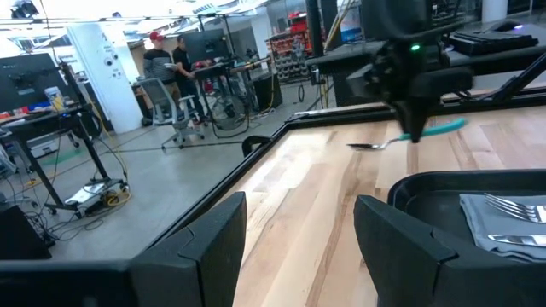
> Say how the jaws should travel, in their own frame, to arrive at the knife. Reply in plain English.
I can touch the knife with my fingertips by moving 24.1 cm right, 11.5 cm down and 13.0 cm forward.
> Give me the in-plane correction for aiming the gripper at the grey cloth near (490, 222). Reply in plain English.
To center the grey cloth near (490, 222) on the tool axis, the gripper moves 22.5 cm right and 11.6 cm down.
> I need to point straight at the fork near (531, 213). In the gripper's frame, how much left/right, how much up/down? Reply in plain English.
To center the fork near (531, 213) on the tool axis, the gripper moves 26.8 cm right and 10.5 cm down.
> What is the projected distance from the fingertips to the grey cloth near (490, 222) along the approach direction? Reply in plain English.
Only counting the approach direction, the grey cloth near (490, 222) is forward of the fingertip plane by 16.2 cm.
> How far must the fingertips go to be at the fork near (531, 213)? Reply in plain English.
Straight-line range from the fingertips to the fork near (531, 213): 33.0 cm.
